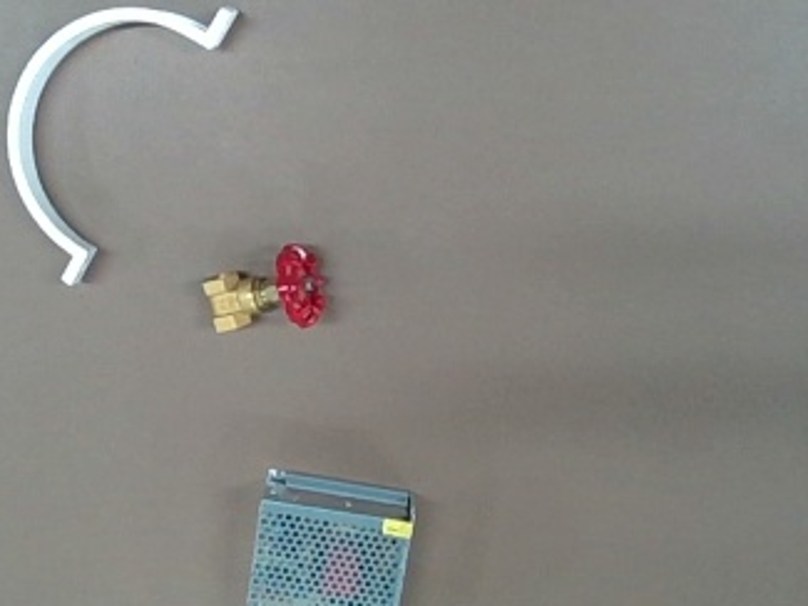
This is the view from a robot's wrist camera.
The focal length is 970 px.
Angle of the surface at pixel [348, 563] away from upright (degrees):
87
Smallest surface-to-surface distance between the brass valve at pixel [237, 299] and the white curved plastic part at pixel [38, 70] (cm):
6.9
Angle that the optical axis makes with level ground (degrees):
79
